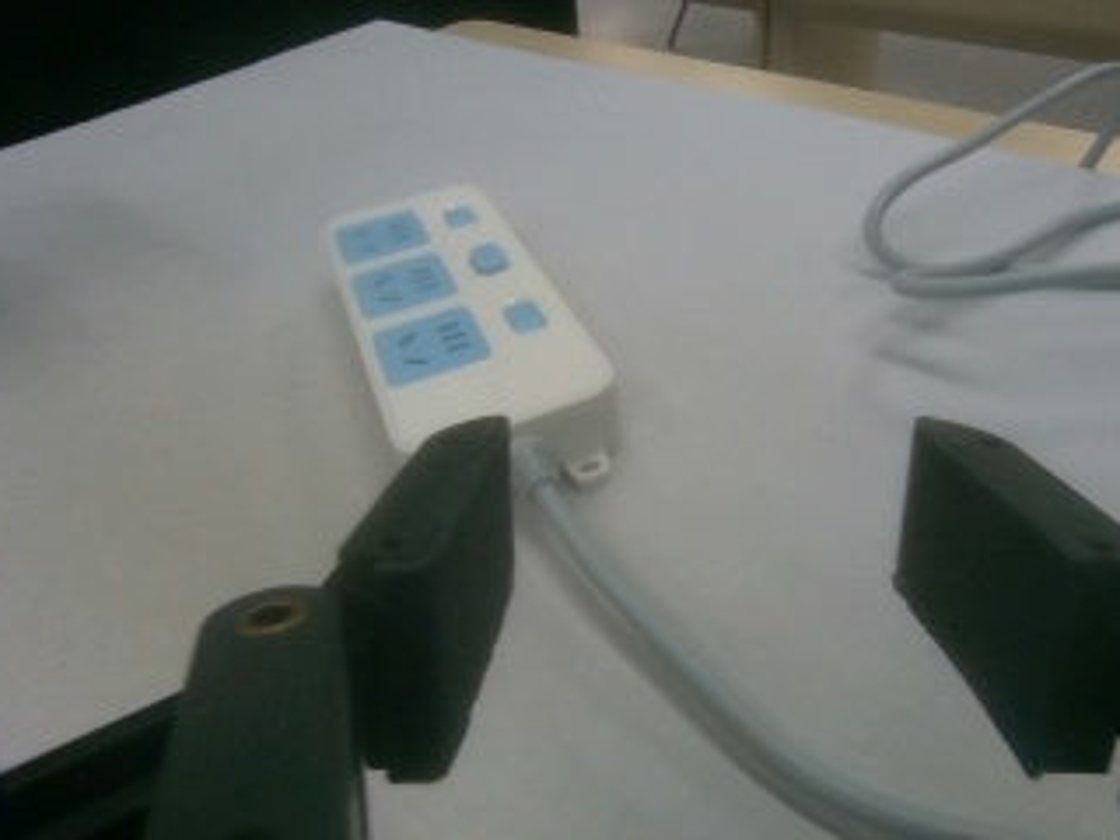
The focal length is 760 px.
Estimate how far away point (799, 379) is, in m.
0.274
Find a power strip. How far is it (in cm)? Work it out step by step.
Location: (477, 348)
Opposite edges: (372, 379), (572, 315)
Span in the image = sqrt((572 - 372)**2 + (379 - 315)**2) = 210 px
Real span ~ 6.9 cm
Depth = focal length * real span / span in the image = 760 * 6.9 / 210 = 25.0 cm
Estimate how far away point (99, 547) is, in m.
0.237
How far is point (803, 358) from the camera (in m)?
0.282
